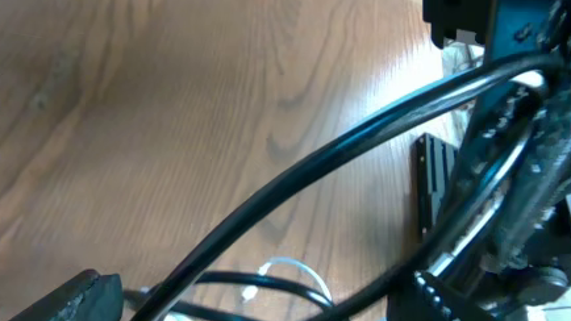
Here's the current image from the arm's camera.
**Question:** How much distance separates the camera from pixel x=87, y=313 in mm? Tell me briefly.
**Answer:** The camera sees pixel x=87, y=313 at a depth of 86 mm.

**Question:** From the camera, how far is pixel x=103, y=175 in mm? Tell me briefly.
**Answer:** Along the camera's viewing axis, pixel x=103, y=175 is 377 mm out.

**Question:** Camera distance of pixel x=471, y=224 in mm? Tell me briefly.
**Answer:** The distance from the camera to pixel x=471, y=224 is 94 mm.

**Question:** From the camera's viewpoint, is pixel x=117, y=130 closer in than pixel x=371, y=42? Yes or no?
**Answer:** yes

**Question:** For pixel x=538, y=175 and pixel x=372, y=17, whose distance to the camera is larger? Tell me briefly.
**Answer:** Between pixel x=538, y=175 and pixel x=372, y=17, the greater distance from the camera belongs to pixel x=372, y=17.

